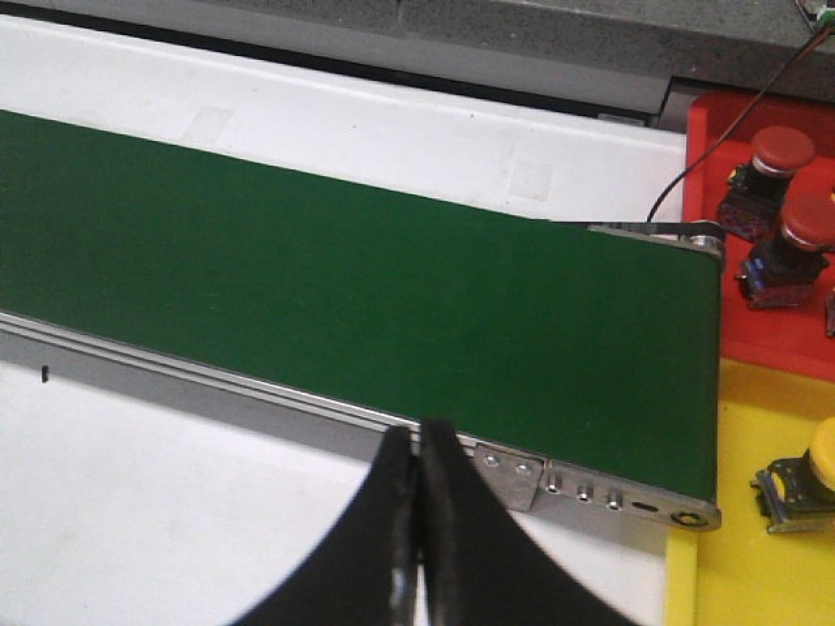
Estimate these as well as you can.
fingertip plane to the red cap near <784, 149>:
32.2 centimetres
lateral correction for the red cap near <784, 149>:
right 23.0 centimetres
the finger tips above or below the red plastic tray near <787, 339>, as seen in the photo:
below
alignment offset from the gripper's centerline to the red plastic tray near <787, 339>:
right 23.5 centimetres, down 10.0 centimetres
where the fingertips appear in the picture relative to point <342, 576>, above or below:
above
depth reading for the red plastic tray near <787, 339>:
41.6 centimetres
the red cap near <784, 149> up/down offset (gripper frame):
up 1.5 centimetres
